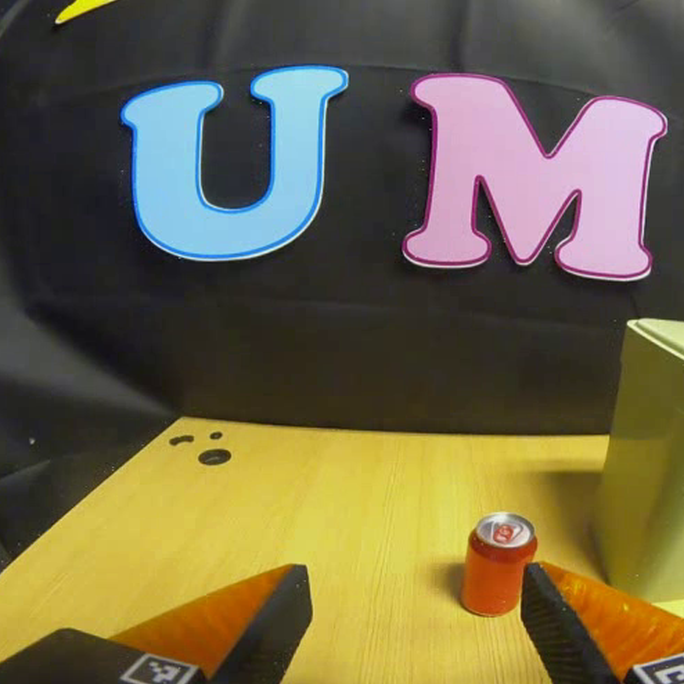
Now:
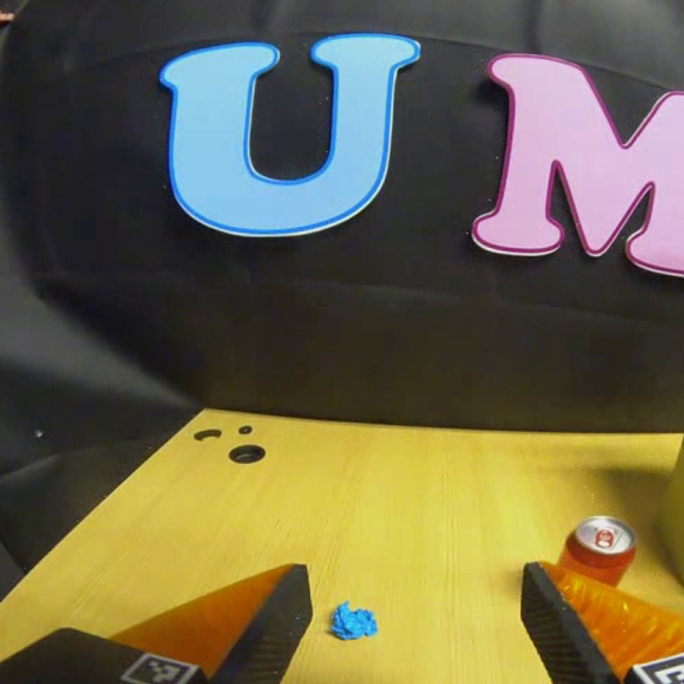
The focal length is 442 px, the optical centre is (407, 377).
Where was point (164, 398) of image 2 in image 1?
[144, 407]
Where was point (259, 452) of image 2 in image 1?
[226, 455]
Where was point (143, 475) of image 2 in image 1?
[121, 477]
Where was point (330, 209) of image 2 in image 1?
[273, 234]
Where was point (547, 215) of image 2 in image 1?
[474, 228]
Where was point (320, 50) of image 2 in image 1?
[258, 85]
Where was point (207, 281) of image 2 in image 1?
[172, 302]
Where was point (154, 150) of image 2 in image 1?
[120, 183]
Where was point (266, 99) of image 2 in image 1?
[213, 133]
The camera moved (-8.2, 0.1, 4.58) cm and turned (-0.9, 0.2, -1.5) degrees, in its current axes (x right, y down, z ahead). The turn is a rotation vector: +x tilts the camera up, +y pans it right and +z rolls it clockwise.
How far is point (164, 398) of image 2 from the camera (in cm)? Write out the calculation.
In image 1: (144, 407)
Lens distortion: too large to triangulate
Depth by eye ≈ 66.3 cm
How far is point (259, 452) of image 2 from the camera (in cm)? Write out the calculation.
In image 1: (226, 455)
Lens distortion: too large to triangulate
Depth by eye ≈ 60.3 cm
